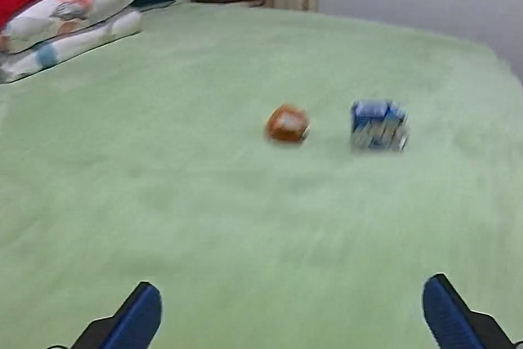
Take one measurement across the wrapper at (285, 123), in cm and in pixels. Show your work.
Actual span ~ 5.7 cm
Edge pixels: (268, 118), (308, 131)
Span in pixels = sqrt((308 - 268)**2 + (131 - 118)**2) = 42 px
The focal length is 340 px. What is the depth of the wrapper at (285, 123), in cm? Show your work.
Depth = focal length * actual span / span in pixels = 340 * 5.7 / 42 = 46.1 cm
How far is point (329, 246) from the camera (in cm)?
30.3
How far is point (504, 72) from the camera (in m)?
0.91
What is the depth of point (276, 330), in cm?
23.0
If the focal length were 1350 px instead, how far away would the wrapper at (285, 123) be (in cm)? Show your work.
Depth = focal length * actual span / span in pixels = 1350 * 5.7 / 42 = 183.2 cm
